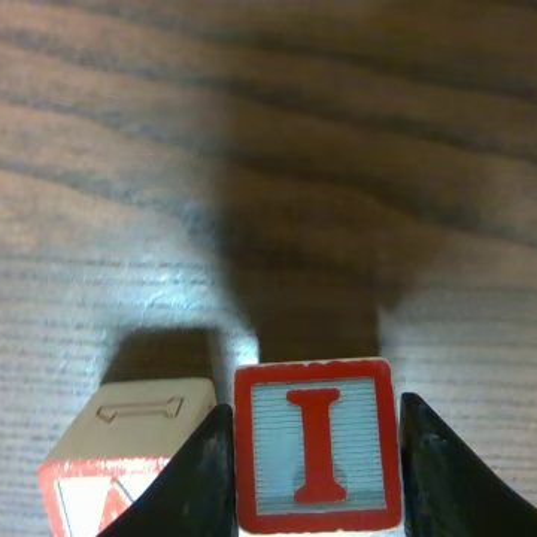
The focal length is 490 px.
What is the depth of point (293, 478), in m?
0.083
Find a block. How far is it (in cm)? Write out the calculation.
Pixel: (315, 412)
Opposite edges: (237, 450), (398, 443)
Size in pixels = √((398 - 237)² + (450 - 443)²) = 161 px
Physical size ≈ 2.8 cm
Depth = focal length × physical size / size in pixels = 490 × 2.8 / 161 = 8.5 cm
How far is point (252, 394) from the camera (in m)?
0.087
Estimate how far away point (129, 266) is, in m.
0.112
